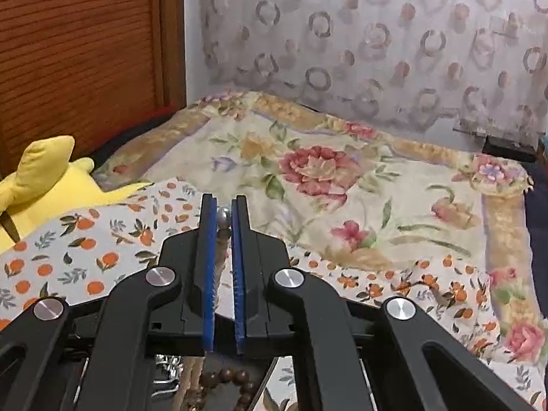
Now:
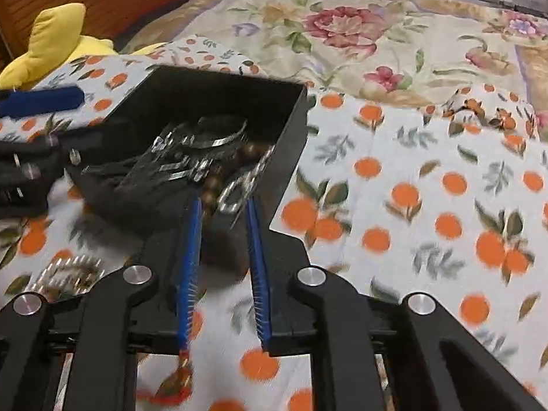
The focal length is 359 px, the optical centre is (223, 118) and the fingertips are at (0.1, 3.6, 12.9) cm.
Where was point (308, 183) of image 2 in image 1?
[273, 401]
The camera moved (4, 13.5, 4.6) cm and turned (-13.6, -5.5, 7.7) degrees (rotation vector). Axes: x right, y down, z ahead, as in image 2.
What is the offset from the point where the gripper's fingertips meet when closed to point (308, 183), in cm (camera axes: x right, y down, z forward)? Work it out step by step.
Match in image 1: (273, 401)
Lens distortion: too large to triangulate
Depth by eye ≈ 24.8 cm
Right of the camera ≈ 6.1 cm
Down from the camera ≈ 4.7 cm
From the fingertips = (right, down, depth) - fingertips = (6.1, 4.7, 24.8) - (0.1, 3.6, 12.9) = (6.0, 1.1, 11.9) cm
Is that point where the fingertips would close? no
